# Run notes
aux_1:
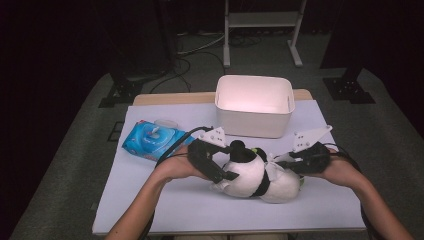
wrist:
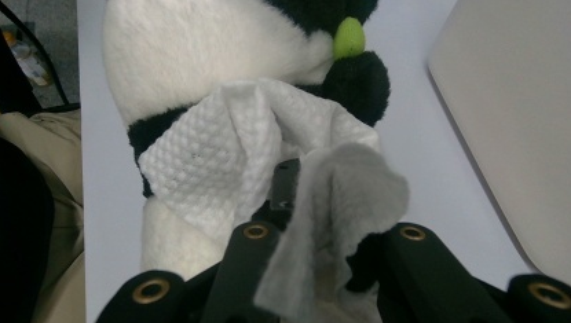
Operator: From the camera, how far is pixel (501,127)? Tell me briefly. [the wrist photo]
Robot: Close to 0.224 meters.
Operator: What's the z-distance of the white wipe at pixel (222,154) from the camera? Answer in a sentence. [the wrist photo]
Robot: Its depth is about 0.102 meters.
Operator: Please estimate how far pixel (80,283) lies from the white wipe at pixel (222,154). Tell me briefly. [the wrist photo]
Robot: ~0.310 meters
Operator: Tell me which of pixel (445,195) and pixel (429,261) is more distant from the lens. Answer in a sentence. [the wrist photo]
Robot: Pixel (445,195) is the more distant one.
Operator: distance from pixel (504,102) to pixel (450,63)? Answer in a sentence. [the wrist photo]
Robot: It comes to 0.068 meters.
